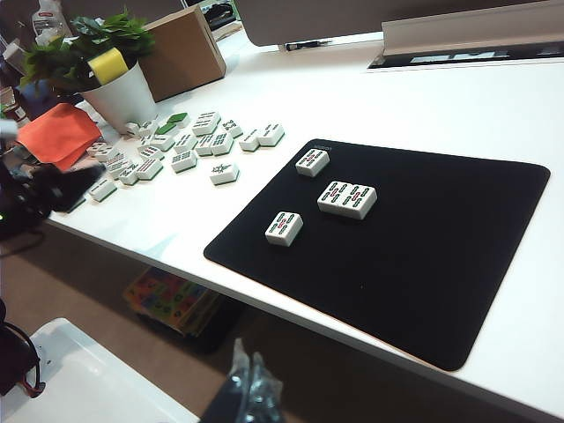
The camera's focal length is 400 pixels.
The real-world distance between the spot at [480, 16] and the spot at [100, 306] is approximately 1783 millimetres.
Of the spot at [100, 306] and the spot at [233, 261], the one sitting further away is the spot at [100, 306].
The distance between the lens and the spot at [104, 37] is 868 millimetres.
Out of the spot at [480, 16] and the spot at [300, 280], closest to the camera is the spot at [300, 280].
distance from the spot at [300, 280] to the spot at [233, 261] is roughly 110 millimetres
Measured point to point, the spot at [46, 201] and the spot at [104, 37] are 542 millimetres apart.
The image puts the spot at [444, 159] at a depth of 546 millimetres.
